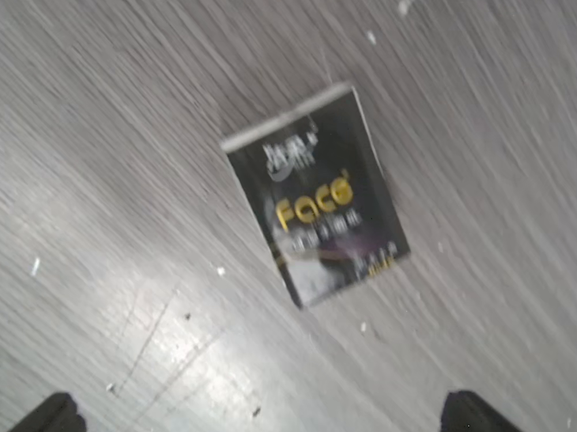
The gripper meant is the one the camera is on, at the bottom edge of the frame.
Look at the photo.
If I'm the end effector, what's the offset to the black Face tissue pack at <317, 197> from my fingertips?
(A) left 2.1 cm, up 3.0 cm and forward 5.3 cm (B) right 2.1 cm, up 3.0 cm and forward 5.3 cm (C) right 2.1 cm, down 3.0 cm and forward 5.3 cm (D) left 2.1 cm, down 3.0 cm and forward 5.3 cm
(B)
